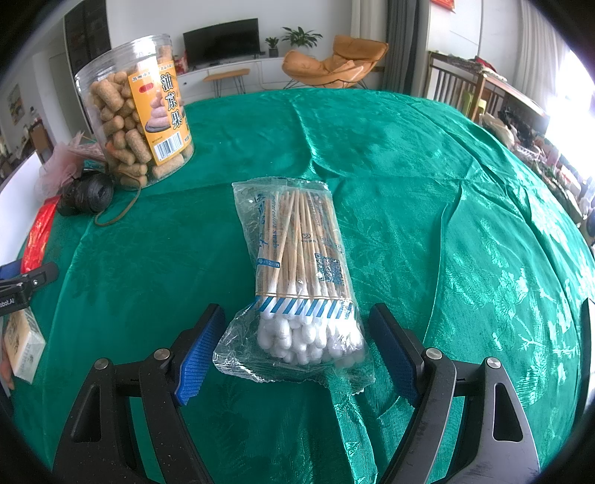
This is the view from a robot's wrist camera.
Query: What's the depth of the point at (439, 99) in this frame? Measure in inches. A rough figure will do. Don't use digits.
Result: Fifty-seven inches
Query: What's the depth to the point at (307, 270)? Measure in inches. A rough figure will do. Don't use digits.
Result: Four inches
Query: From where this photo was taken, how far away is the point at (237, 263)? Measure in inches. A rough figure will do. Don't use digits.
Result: Five inches
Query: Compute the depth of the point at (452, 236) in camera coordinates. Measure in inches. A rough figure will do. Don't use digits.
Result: Six inches
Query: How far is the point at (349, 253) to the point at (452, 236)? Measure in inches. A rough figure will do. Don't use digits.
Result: Three inches
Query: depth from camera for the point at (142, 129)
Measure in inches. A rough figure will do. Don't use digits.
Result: Six inches
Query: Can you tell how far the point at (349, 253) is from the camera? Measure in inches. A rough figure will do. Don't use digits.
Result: Five inches
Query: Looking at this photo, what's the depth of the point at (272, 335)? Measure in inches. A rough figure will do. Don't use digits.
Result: Three inches
